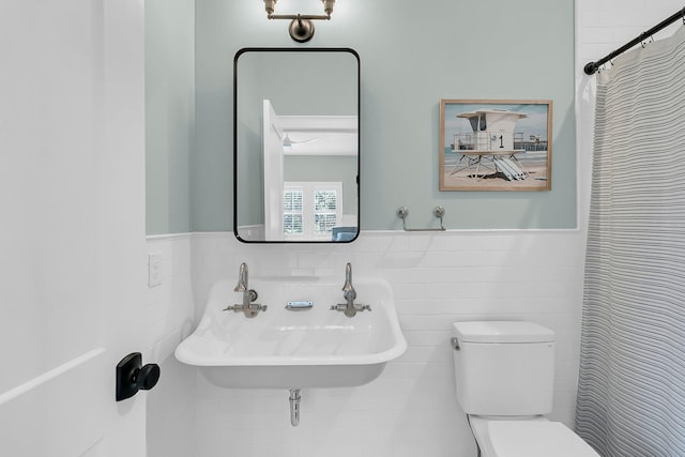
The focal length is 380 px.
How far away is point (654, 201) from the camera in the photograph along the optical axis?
135 centimetres

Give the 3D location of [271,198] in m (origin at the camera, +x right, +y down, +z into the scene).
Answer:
(-0.31, -0.13, 1.62)

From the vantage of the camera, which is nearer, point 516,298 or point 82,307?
point 82,307

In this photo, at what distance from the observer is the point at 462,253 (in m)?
1.70

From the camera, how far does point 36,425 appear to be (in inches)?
20.2

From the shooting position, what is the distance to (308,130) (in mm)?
1618

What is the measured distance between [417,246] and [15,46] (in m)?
1.47

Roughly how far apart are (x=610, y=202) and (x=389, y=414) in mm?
1312

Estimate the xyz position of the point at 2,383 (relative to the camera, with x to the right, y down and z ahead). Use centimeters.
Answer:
(-42, 19, 47)

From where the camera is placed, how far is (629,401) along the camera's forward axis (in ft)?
4.62

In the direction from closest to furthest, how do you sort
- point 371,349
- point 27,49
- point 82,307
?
point 27,49
point 82,307
point 371,349

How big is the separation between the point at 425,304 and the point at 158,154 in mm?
1250

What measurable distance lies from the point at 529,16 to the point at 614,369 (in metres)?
1.54

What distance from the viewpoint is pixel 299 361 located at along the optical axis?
4.02 feet

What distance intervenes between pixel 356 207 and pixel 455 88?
2.28ft

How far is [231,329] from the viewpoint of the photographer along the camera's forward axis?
161 cm

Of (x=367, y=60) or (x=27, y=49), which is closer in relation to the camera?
(x=27, y=49)

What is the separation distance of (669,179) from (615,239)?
0.31 meters

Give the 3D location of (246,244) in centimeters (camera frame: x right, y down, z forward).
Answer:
(-43, 7, 170)

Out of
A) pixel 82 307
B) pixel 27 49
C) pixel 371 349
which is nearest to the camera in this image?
pixel 27 49

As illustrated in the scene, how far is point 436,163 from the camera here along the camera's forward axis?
1696 mm

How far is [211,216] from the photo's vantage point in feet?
5.56

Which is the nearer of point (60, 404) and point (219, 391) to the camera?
point (60, 404)
